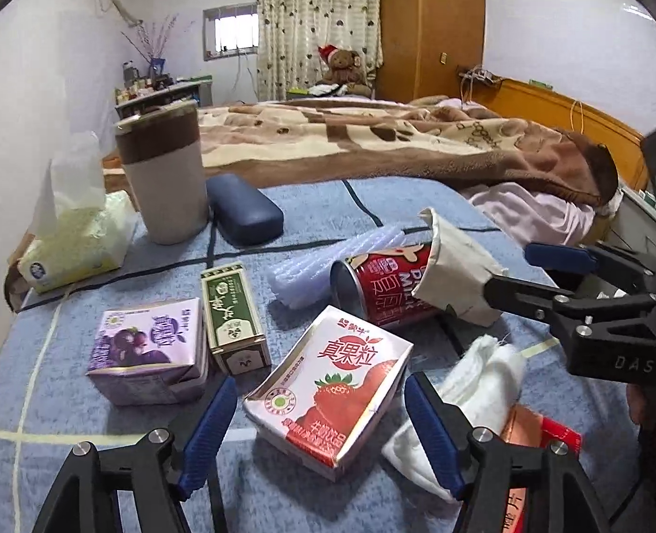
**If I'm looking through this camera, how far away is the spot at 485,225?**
30.2 cm

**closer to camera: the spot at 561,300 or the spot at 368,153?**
the spot at 561,300

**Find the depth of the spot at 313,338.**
13.5 cm

